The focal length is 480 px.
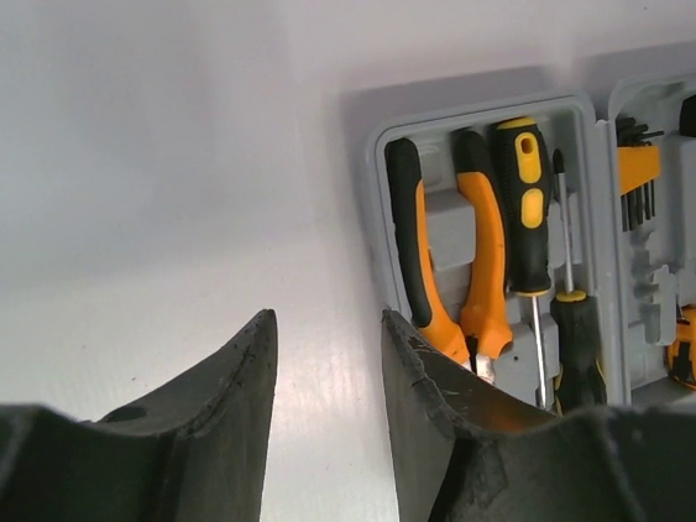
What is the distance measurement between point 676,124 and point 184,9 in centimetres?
26.4

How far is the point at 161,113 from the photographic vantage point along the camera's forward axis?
18.9 centimetres

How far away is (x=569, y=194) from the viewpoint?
9.58 inches

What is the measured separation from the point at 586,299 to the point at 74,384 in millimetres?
242

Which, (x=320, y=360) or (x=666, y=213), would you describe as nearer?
(x=320, y=360)

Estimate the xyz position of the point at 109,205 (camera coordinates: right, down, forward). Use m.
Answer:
(-0.094, -0.022, 0.187)

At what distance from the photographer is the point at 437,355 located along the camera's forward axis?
0.105m

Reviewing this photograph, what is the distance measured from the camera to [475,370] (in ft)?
0.768

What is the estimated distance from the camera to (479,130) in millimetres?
227

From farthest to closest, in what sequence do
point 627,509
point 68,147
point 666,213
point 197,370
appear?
point 666,213 > point 68,147 > point 197,370 > point 627,509

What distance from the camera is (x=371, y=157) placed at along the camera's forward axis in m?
0.201

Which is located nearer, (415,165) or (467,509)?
(467,509)

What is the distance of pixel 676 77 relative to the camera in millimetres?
249

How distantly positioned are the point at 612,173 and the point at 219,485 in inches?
9.45

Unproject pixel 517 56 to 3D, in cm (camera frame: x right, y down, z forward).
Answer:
(8.4, -10.2, 24.0)

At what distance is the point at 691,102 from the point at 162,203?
0.282m

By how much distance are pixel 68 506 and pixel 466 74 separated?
0.776 feet

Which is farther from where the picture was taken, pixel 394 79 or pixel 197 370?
pixel 394 79

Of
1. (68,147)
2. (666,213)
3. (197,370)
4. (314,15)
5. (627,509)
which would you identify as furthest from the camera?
(666,213)

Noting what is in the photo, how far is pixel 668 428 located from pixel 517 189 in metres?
0.202

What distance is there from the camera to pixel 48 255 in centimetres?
18.2

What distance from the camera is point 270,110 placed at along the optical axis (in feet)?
0.666

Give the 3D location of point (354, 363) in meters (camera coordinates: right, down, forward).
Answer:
(0.003, 0.049, 0.233)
